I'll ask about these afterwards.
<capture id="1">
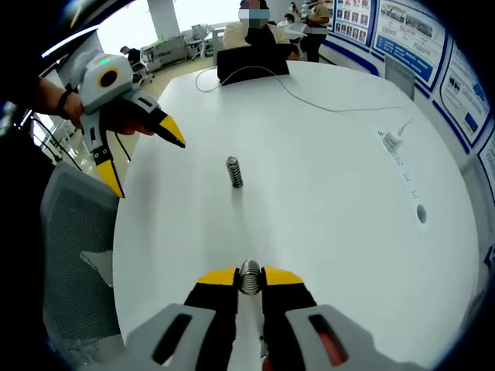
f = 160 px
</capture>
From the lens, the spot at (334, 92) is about 0.366 m away.
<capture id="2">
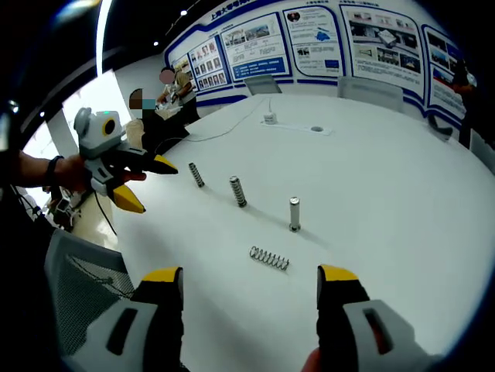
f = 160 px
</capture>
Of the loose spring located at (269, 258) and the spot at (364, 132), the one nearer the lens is the loose spring located at (269, 258).
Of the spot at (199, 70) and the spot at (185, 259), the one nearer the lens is the spot at (185, 259).
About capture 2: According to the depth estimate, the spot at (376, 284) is 0.130 m from the camera.
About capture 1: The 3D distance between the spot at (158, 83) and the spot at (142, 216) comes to 3.446 m.
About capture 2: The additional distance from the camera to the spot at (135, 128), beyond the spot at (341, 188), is 0.591 m.
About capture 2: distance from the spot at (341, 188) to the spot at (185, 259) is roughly 0.285 m
